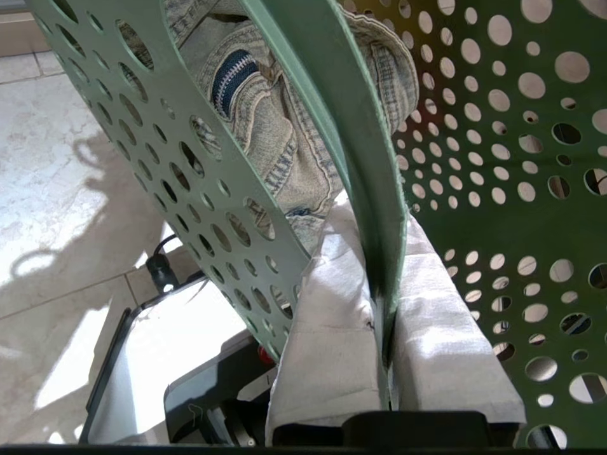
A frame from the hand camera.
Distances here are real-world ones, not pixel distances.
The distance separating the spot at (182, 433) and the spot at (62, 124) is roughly 52.3 cm.
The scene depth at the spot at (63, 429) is 67.4 cm.
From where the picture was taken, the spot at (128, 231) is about 73.1 cm away.
